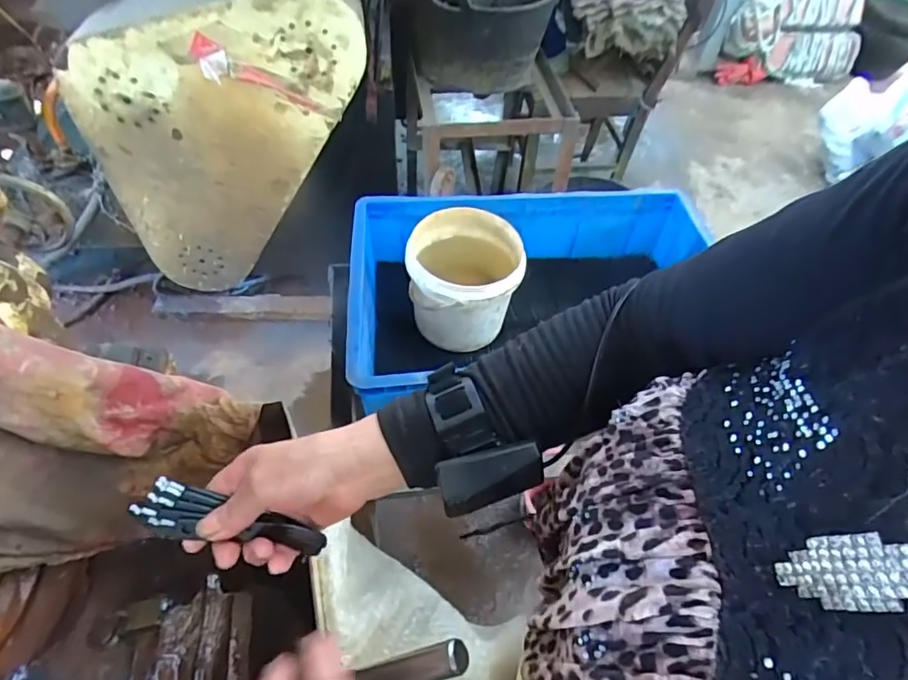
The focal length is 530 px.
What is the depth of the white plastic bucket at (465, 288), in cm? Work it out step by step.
Endpoints: (465, 207), (465, 352)
Real size ≈ 20.9 cm
Size in the image = 352 - 207 = 145 px
Depth = focal length * real size / size in the image = 530 * 20.9 / 145 = 76.4 cm
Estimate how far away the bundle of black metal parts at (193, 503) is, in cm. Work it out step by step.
Endpoints: (140, 500), (318, 554)
Real size ≈ 13.1 cm
Size in the image = sqrt((318 - 140)^2 + (554 - 500)^2) = 186 px
Depth = focal length * real size / size in the image = 530 * 13.1 / 186 = 37.3 cm
